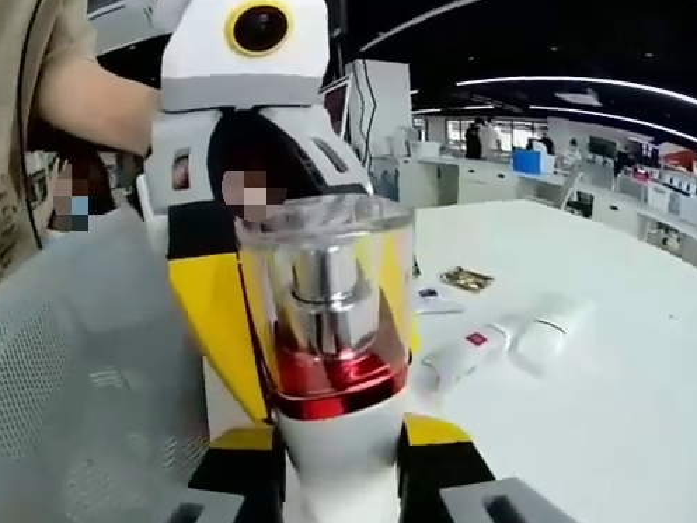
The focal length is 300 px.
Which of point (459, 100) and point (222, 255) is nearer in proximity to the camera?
point (222, 255)

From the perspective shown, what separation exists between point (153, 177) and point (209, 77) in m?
0.052

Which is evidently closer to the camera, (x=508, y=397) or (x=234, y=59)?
(x=234, y=59)

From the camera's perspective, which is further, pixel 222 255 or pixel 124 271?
pixel 124 271

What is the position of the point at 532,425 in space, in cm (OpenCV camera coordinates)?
(14.4, 12.2, 16.9)

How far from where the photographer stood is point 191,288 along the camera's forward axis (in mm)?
83

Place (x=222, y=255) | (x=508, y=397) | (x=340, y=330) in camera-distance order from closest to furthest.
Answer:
(x=340, y=330) < (x=222, y=255) < (x=508, y=397)

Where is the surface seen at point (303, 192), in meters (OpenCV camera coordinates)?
(-0.019, -0.030, 0.125)

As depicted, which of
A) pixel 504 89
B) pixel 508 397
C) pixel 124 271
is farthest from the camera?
pixel 504 89

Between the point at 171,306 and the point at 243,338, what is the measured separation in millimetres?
305

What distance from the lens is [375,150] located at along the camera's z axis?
4468mm

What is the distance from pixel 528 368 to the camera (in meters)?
0.228

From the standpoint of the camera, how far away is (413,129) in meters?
4.107

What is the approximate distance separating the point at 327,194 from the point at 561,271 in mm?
489

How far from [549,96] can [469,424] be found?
6.417 m

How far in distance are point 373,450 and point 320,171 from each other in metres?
0.107

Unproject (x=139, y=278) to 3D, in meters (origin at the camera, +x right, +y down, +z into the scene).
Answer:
(-0.246, 0.014, 0.285)

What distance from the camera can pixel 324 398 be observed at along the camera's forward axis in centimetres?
6.6

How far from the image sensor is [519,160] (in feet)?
8.227

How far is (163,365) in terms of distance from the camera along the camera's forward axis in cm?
25.3

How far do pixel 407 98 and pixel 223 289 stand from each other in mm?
5317

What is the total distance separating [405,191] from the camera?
3930 mm

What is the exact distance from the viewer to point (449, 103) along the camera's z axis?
16.602ft
